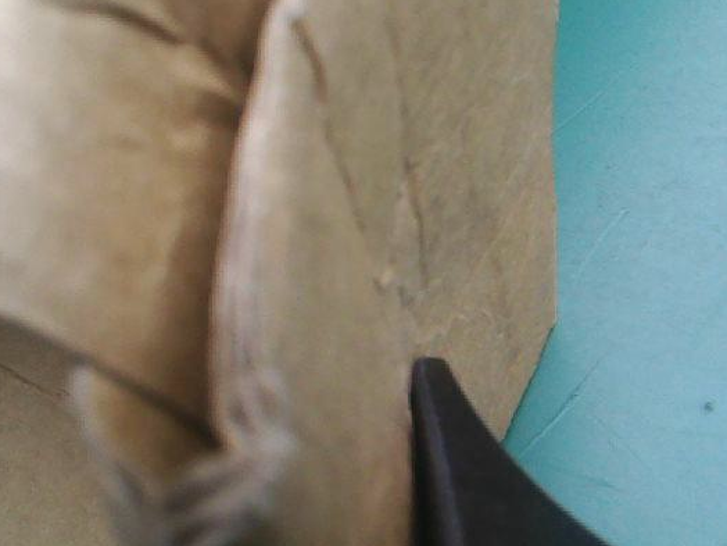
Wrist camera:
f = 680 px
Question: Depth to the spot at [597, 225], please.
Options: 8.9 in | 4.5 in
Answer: 8.9 in

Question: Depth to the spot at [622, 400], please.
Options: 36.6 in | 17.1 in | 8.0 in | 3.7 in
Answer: 8.0 in

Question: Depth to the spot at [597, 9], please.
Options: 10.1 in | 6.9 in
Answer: 10.1 in

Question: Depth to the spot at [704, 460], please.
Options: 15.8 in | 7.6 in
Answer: 7.6 in

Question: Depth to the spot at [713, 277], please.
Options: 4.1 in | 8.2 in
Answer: 8.2 in

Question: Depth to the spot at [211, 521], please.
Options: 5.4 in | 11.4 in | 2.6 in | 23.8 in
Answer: 2.6 in

